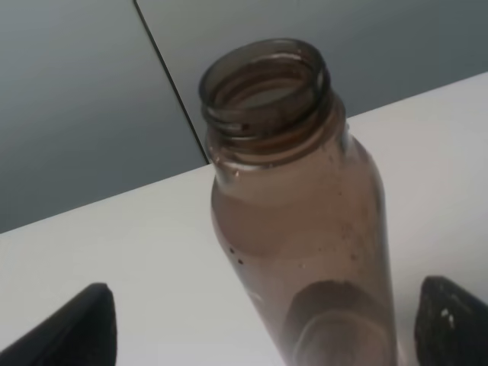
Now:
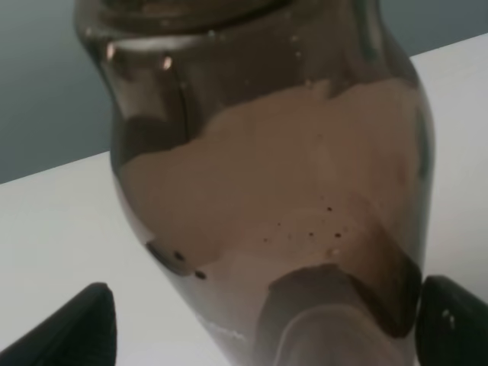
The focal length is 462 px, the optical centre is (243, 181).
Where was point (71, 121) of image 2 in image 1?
[121, 157]
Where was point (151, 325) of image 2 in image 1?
[199, 313]
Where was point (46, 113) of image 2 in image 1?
[101, 152]
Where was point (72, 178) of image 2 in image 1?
[131, 205]
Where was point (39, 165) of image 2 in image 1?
[93, 194]
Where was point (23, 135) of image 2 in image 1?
[81, 169]
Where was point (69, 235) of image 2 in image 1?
[133, 249]
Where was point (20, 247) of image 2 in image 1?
[96, 258]
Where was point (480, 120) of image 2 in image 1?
[448, 157]
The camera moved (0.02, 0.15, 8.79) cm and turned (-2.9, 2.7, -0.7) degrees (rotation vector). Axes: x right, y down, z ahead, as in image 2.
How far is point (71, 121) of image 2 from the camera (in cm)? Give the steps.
Match in image 1: (121, 157)
Lens distortion: small
Without the rotation = (121, 157) rotated by (2.9, -2.7, 0.7) degrees = (97, 131)
Parallax in x = 97 - 71 = 26 px
Pixels from centre = 97 - 243 = -146 px
Depth = (focal length * move right - pixels from centre * move ahead) / parallax = (462 * 0.02 - (-146) * 8.79) / 26 = (9.24 - (-1283.34)) / 26 = 1292.58 / 26 = 49.7 cm
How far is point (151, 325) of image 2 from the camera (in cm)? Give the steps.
Match in image 1: (199, 313)
Lens distortion: small
Without the rotation = (199, 313) rotated by (2.9, -2.7, 0.7) degrees = (176, 288)
Parallax in y = 288 - 325 = -37 px
Pixels from centre = 288 - 181 = 107 px
Depth = (focal length * move down - pixels from centre * move ahead) / parallax = (462 * 0.15 - 107 * 8.79) / (-37) = (69.3 - 940.53) / (-37) = -871.23 / (-37) = 23.5 cm
